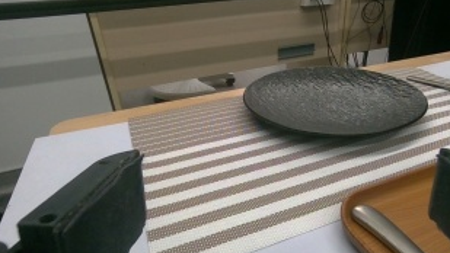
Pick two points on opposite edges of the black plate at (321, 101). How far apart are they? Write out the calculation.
Actual span ≈ 19.9 cm
Edges: (243, 101), (425, 101)
Span in the image = 425 - 243 = 182 px
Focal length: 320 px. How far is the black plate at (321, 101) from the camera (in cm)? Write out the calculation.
Distance from the camera = focal length × actual span / span in the image = 320 × 19.9 / 182 = 35.0 cm
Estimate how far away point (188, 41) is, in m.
1.36
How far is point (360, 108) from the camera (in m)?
0.37
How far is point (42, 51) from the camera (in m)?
1.15
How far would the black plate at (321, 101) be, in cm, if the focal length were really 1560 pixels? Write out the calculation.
Distance from the camera = focal length × actual span / span in the image = 1560 × 19.9 / 182 = 170.6 cm
